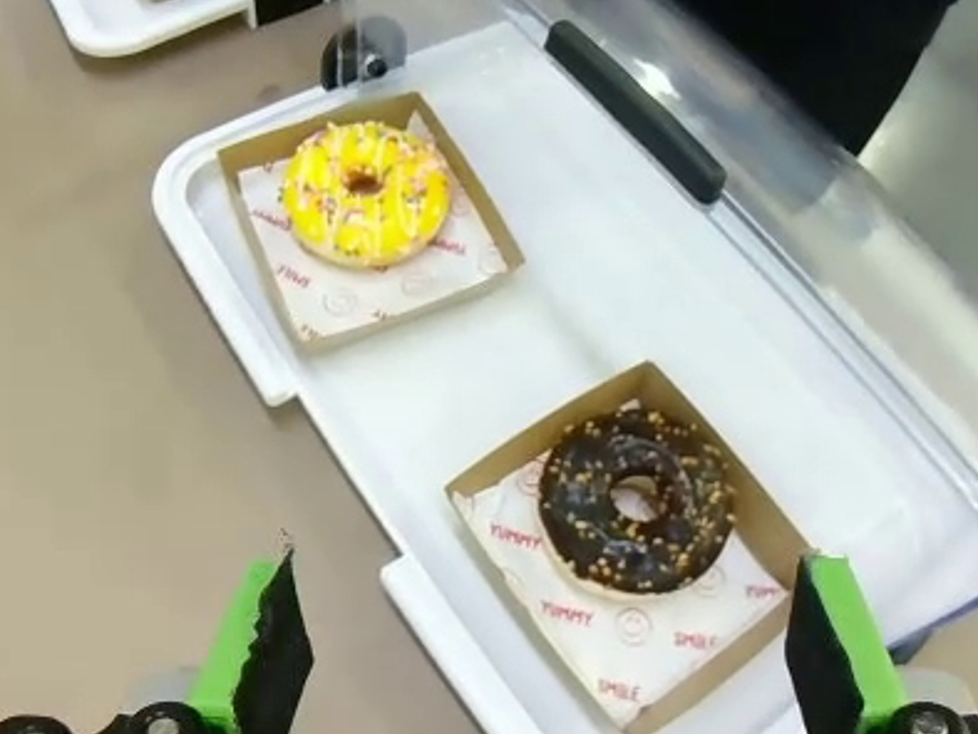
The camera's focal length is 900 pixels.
Q: Do you know how wide the sprinkled chocolate donut seen at (621, 556) is (centimetres)? Answer in JSON.
A: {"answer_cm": 9.3}
Q: Distance from camera: which is greater, the tray seen at (110, 23) or the sprinkled chocolate donut seen at (621, 556)? Answer in JSON.
A: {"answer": "tray"}
Q: What distance separates the sprinkled chocolate donut seen at (621, 556) from the cardboard box seen at (770, 539) (centimetres)? Answer in JSON.
A: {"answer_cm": 8.1}
